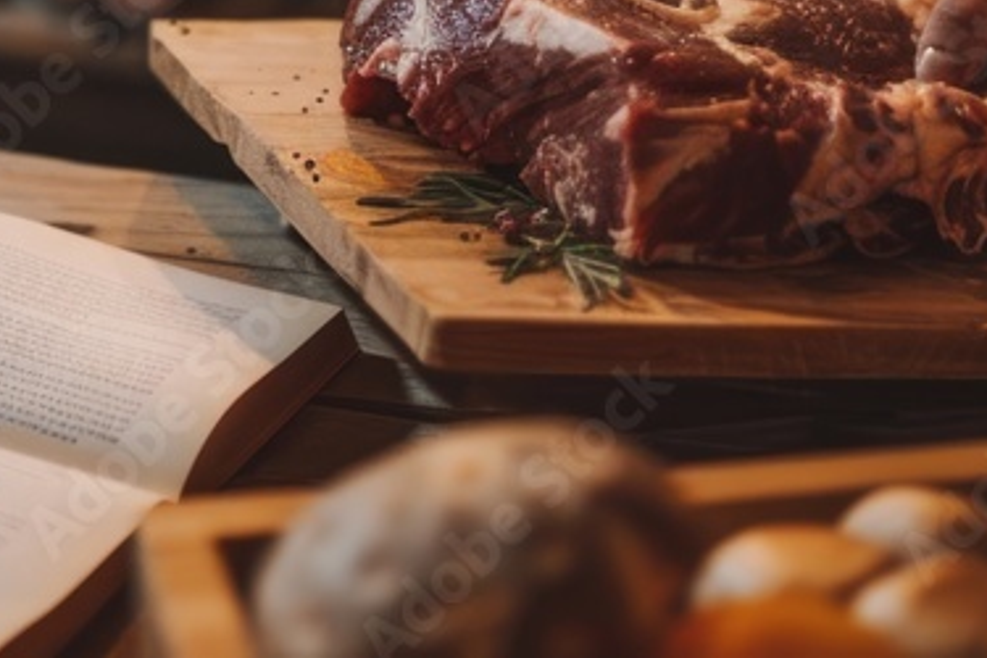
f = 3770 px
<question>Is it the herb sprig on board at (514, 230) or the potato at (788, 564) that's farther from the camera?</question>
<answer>The herb sprig on board.</answer>
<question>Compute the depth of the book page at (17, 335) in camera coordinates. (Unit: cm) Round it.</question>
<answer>120 centimeters.</answer>
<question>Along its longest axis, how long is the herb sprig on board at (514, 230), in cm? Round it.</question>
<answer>9 centimeters.</answer>
